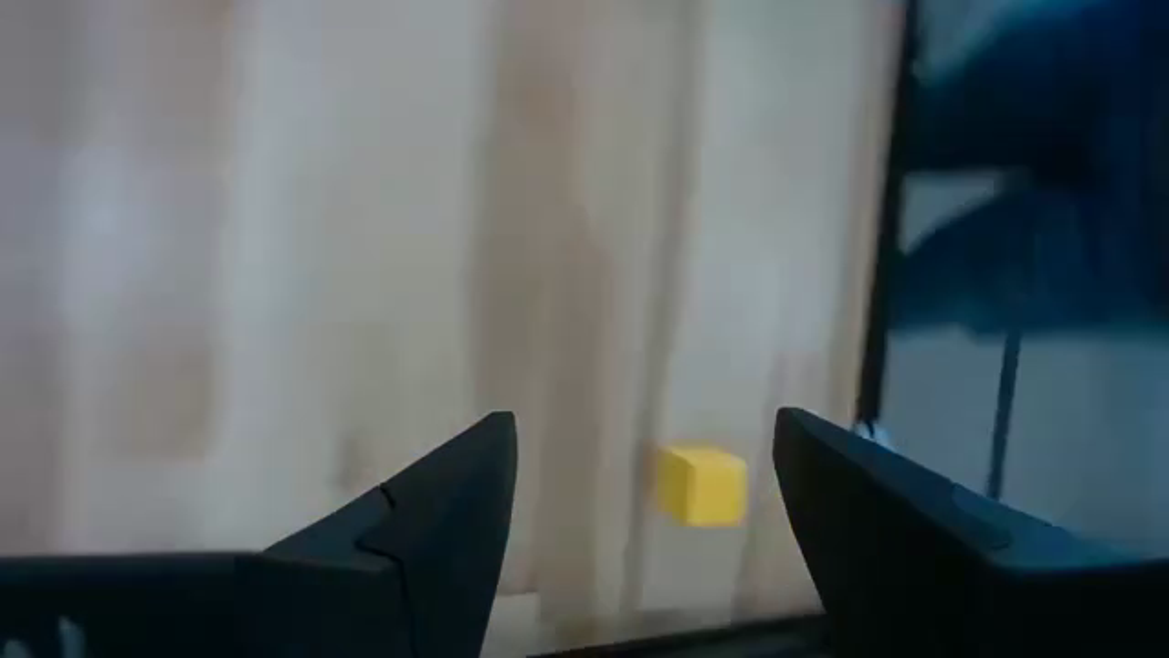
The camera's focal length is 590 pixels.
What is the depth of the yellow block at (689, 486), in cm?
28.8
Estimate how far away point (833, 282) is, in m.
0.337
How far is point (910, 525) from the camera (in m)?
0.067
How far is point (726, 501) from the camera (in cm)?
28.4
